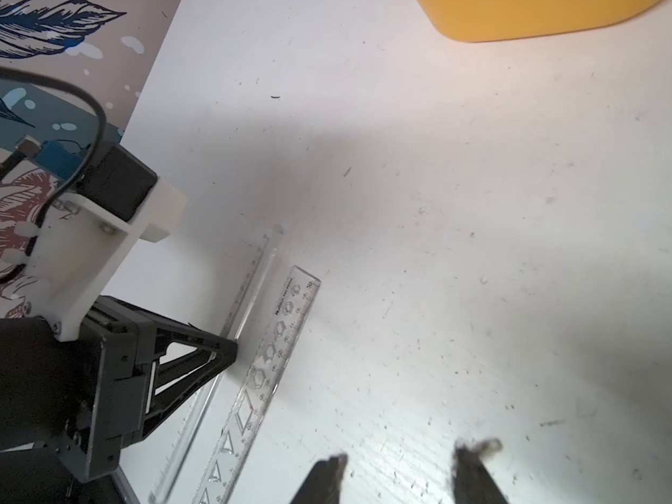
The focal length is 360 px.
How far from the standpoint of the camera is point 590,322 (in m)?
0.137

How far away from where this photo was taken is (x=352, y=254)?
0.228 meters

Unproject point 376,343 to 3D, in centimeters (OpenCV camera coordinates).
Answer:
(2.4, 4.8, 19.9)

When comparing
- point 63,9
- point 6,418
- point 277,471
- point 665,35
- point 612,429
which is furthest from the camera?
point 63,9

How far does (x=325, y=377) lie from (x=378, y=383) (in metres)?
0.037

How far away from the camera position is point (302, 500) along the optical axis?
76 mm

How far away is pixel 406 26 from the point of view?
252 millimetres

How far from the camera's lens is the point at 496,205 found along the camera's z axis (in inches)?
6.95

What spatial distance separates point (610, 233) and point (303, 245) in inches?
7.17

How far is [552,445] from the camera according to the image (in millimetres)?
134

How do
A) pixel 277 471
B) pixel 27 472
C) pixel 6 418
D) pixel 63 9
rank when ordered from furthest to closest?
pixel 63 9 → pixel 27 472 → pixel 277 471 → pixel 6 418

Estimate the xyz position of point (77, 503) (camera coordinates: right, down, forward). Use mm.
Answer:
(-215, 200, 333)

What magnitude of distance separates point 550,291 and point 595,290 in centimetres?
1.8

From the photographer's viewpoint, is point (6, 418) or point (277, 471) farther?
point (277, 471)

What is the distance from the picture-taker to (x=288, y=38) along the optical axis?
34.1 cm

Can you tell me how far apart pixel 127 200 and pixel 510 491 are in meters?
0.233

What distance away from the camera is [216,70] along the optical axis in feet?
1.350

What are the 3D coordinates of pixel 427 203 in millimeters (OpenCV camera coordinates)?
(54, -26, 203)

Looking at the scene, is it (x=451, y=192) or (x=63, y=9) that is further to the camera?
(x=63, y=9)

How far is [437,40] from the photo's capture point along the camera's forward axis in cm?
23.1

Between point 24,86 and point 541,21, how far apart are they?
593mm

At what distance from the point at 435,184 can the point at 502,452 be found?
13.3cm

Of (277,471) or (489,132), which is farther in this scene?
(277,471)
